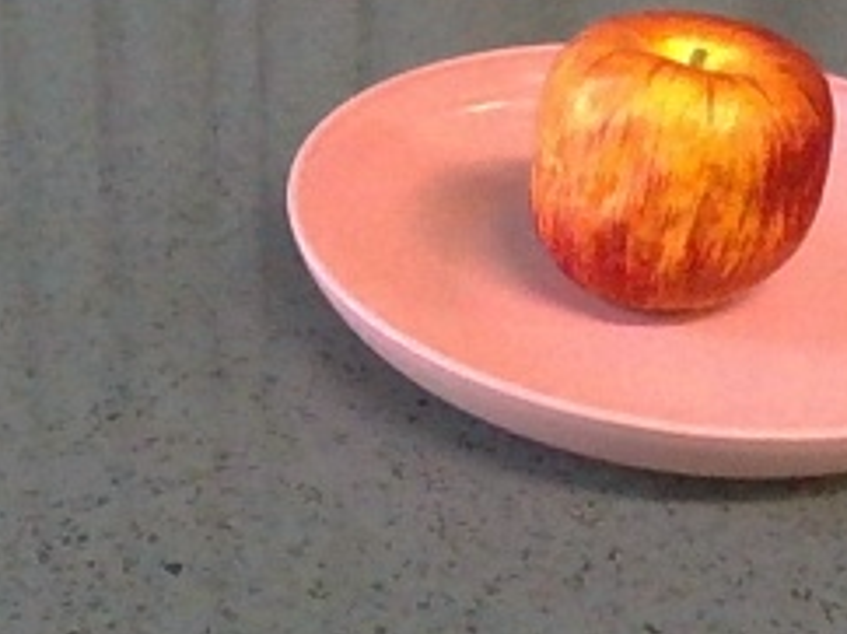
The apple is roughly 2.6 inches across.
